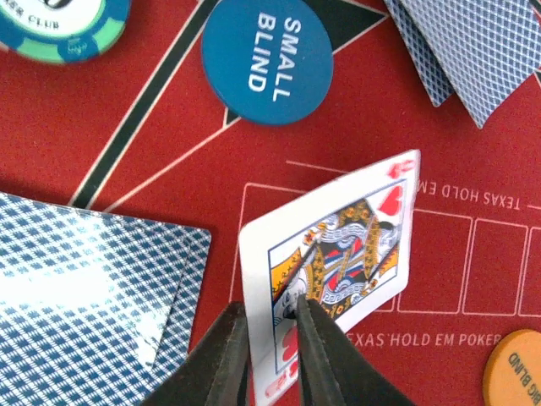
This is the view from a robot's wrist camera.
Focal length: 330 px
**Question:** Which is closer to the fingertips of the gripper in this image, the card seen at (x=333, y=247) or the blue disc seen at (x=267, y=50)?
**Answer:** the card

**Question:** quick one: does the card seen at (x=333, y=247) move right or left to get to the orange disc seen at (x=511, y=380)?
**Answer:** right

**Question:** quick one: in the image, would the card seen at (x=333, y=247) go down or up to get to the orange disc seen at (x=511, y=380)?
**Answer:** down

**Question:** Hey, if I nudge the gripper 0.065 m forward, are the fingertips going to end up short of the orange disc seen at (x=511, y=380)? True or false?
**Answer:** false

